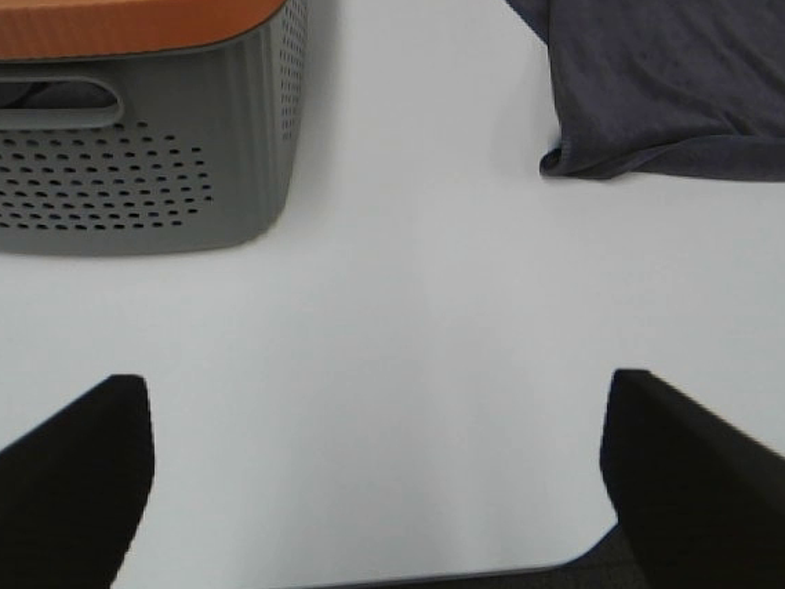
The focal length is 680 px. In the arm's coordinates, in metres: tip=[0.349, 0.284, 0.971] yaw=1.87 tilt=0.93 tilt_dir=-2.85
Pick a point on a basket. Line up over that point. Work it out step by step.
Basket: at (178, 167)
Where the gripper would land: (356, 578)
Gap right in the image ≈ -0.094 m
Gap up in the image ≈ 0.176 m
Image right, in the arm's axes = (cos(yaw), sin(yaw)) = (cos(1.87), sin(1.87)) = (-0.295, 0.956)
Image up, in the arm's axes = (-sin(yaw), cos(yaw)) = (-0.956, -0.295)
Move = gap right × image right + gap up × image up = -0.094 × (-0.295, 0.956) + 0.176 × (-0.956, -0.295) = (-0.141, -0.142) m
Target = tip + move = (0.349, 0.284) + (-0.141, -0.142) = (0.208, 0.142) m
Distance to move = √((-0.141)² + (-0.142)²) = 0.200 m
Already lined up (within 0.02 m)? 0.200 ≥ 0.02, so no
